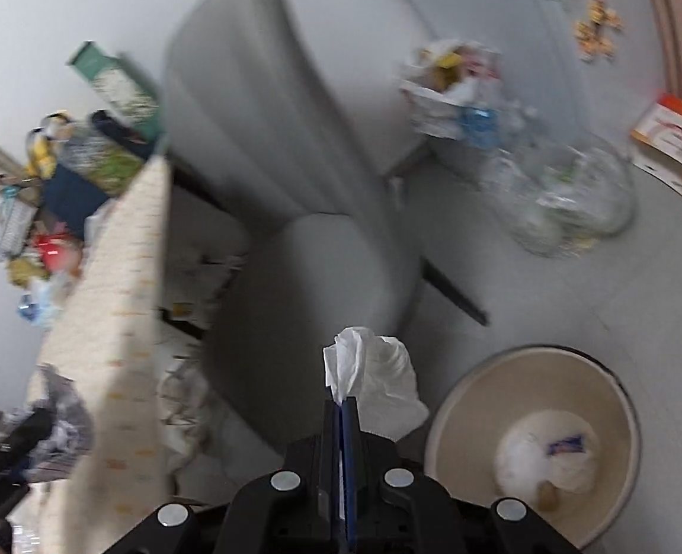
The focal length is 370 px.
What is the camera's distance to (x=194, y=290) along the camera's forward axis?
1.267m

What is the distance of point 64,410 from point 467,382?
0.391 m

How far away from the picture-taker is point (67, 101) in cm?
72.8

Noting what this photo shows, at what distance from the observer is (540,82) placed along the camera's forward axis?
0.699 metres

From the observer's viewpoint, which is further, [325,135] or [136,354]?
[325,135]

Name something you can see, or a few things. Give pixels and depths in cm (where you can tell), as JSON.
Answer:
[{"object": "round beige trash bin", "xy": [459, 412], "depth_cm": 39.9}, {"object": "grey chair", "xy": [287, 193], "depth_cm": 70.7}, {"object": "white tissue", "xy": [376, 377], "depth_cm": 13.5}, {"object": "orange box", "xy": [675, 140]}]

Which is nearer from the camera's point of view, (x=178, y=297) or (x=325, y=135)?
(x=325, y=135)

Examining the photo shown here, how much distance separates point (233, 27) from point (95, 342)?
426 mm

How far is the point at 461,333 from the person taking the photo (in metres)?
0.874

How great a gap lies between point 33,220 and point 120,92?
0.450 metres

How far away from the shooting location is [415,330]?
3.152 ft

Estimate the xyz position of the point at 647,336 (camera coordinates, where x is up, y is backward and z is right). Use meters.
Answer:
(-0.106, -0.571, 0.663)

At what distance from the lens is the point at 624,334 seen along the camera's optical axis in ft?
2.005

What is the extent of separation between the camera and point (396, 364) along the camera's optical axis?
14.0 centimetres

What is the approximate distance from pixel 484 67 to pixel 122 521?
1087mm

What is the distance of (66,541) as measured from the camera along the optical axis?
170 millimetres

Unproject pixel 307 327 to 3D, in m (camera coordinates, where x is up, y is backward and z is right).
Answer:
(-0.080, -0.569, -0.052)

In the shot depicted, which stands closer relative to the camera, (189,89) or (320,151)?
(320,151)
